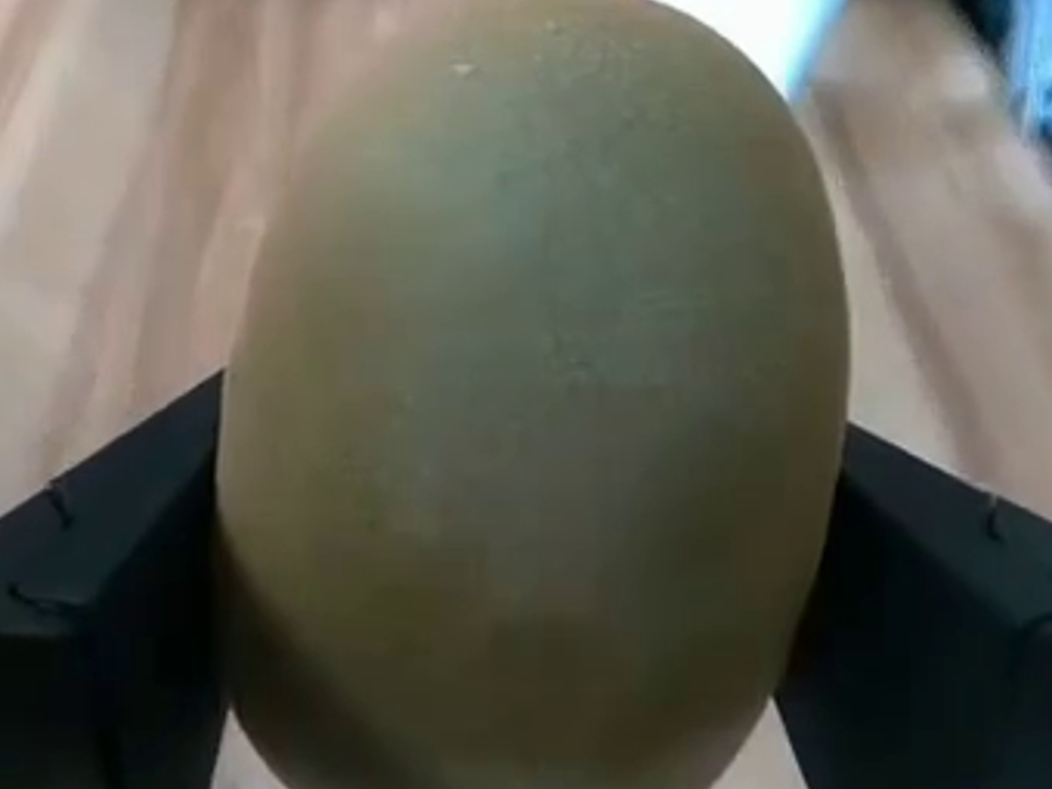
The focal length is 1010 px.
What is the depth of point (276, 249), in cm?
7.7
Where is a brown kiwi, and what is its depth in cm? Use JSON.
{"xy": [530, 388], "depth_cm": 6.9}
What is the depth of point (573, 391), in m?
0.07
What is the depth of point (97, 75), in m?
0.40
